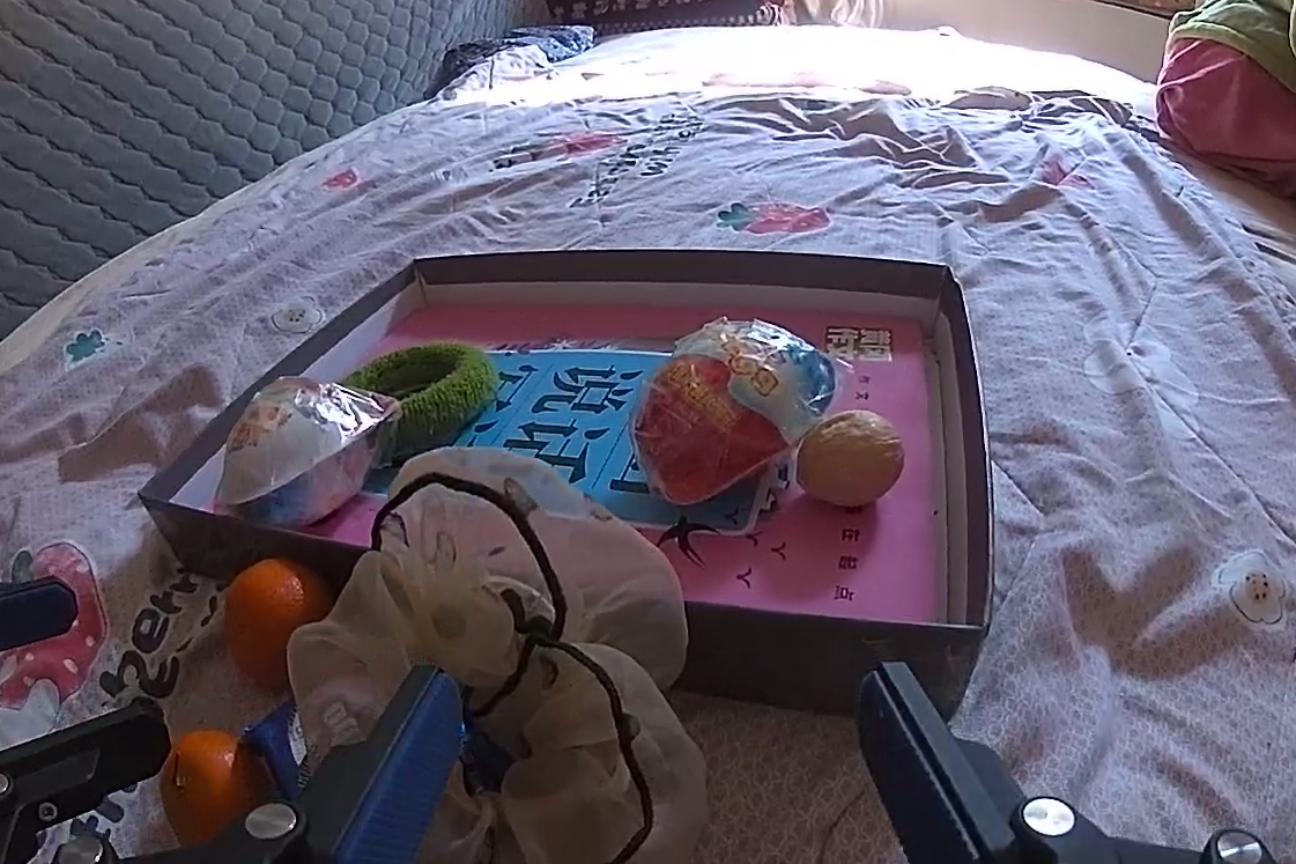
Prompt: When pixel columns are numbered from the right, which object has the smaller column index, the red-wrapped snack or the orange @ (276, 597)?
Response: the red-wrapped snack

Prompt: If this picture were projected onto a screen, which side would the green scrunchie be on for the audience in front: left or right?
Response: left

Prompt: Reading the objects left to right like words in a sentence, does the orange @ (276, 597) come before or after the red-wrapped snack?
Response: before

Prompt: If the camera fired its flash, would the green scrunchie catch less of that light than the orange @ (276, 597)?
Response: yes

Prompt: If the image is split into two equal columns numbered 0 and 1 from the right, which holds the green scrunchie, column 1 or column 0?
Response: column 1

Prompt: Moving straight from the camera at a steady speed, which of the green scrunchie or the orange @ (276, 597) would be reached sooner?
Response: the orange

